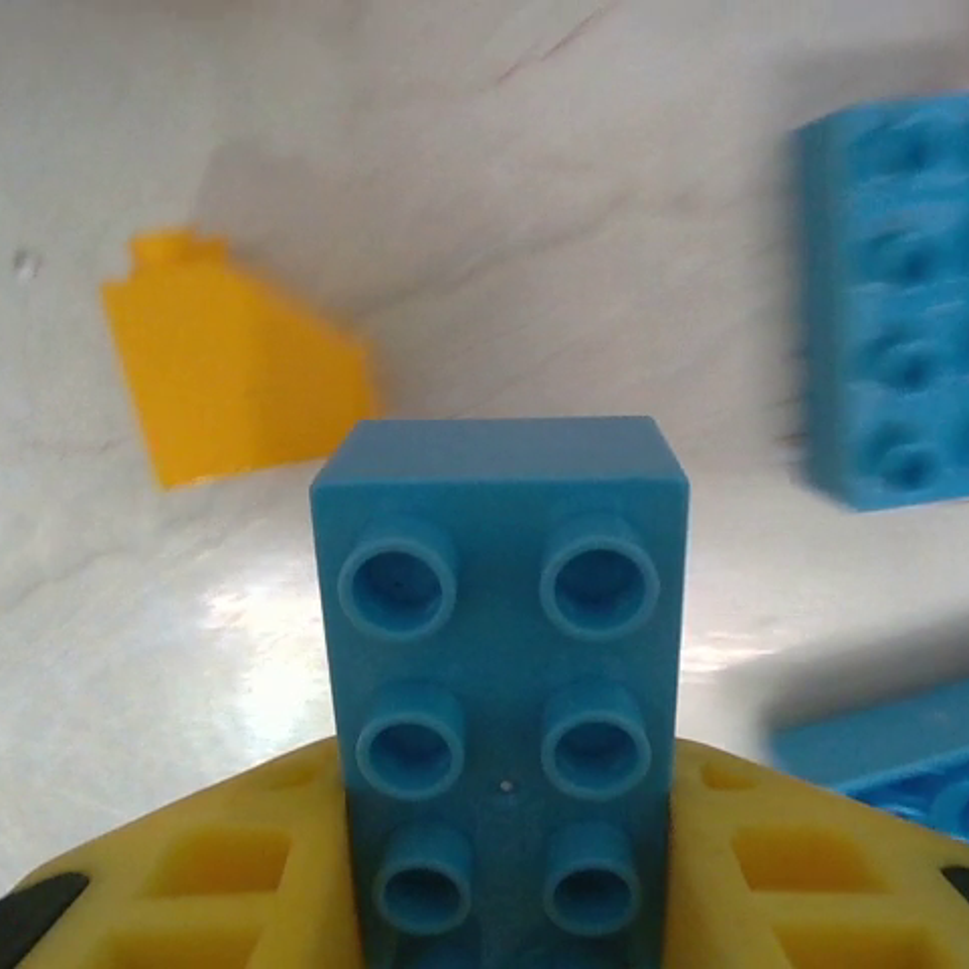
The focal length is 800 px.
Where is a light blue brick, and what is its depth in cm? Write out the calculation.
Location: (915, 190)
Opposite edges: (923, 99), (938, 499)
Size in pixels = sqrt((938 - 923)^2 + (499 - 99)^2) = 400 px
Actual size: about 6.1 cm
Distance from the camera = focal length * actual size / size in pixels = 800 * 6.1 / 400 = 12.2 cm
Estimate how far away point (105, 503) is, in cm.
14.1
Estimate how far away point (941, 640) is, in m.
0.16
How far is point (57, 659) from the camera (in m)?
0.15
